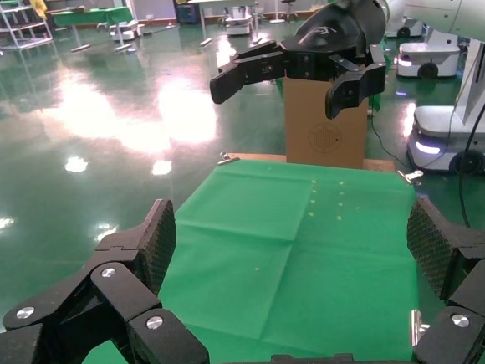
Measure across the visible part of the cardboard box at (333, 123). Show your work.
Physical size ≈ 39.3 cm
Opposite edges: (285, 120), (366, 126)
Apparent size = √((366 - 285)² + (126 - 120)²) = 81 px
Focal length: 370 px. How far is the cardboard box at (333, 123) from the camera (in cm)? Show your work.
Depth = focal length × physical size / apparent size = 370 × 39.3 / 81 = 179.5 cm
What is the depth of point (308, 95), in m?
1.717
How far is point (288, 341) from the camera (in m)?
0.624
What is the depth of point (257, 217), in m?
0.916
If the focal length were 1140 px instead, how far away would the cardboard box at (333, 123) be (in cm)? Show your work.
Depth = focal length × physical size / apparent size = 1140 × 39.3 / 81 = 553.1 cm
